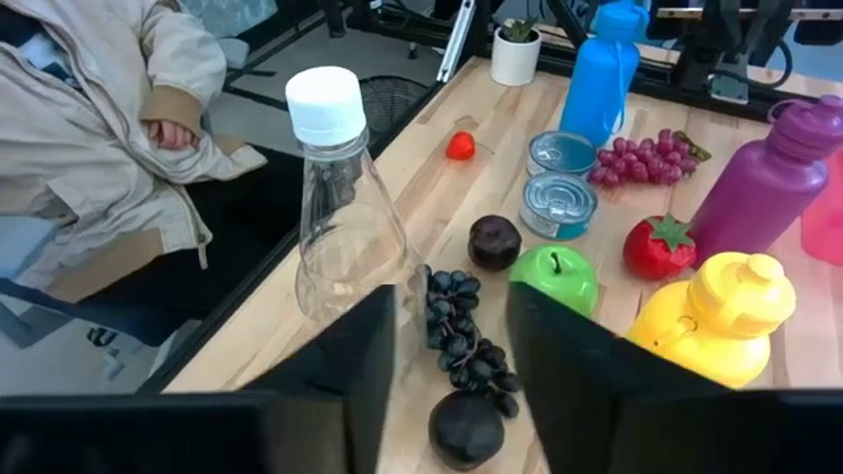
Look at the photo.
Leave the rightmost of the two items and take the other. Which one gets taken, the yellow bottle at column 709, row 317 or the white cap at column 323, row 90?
the white cap

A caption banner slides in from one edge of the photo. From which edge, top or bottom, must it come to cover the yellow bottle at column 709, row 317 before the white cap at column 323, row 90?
bottom

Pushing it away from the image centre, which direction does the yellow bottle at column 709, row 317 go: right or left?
right

